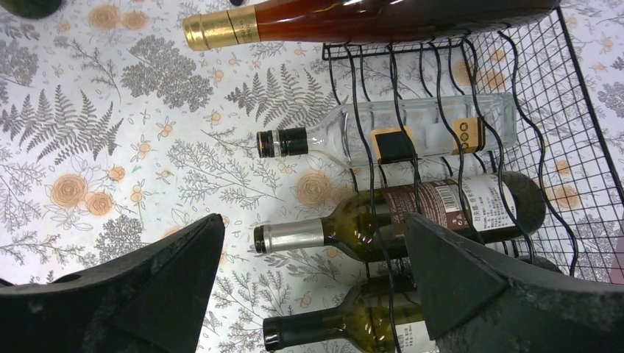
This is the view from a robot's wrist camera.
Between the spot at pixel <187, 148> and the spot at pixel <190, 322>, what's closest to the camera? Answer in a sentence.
Of the spot at pixel <187, 148> and the spot at pixel <190, 322>, nearest the camera position is the spot at pixel <190, 322>.
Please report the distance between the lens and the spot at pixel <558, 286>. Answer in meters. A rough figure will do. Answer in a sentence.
From where the picture was taken, the spot at pixel <558, 286> is about 0.06 meters away.
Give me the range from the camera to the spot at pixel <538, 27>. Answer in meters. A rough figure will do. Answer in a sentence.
By my estimate, the spot at pixel <538, 27> is 0.45 meters from the camera.
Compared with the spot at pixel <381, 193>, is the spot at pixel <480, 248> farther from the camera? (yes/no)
no
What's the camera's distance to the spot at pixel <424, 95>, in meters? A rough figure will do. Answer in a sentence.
The distance from the camera to the spot at pixel <424, 95> is 0.42 meters.
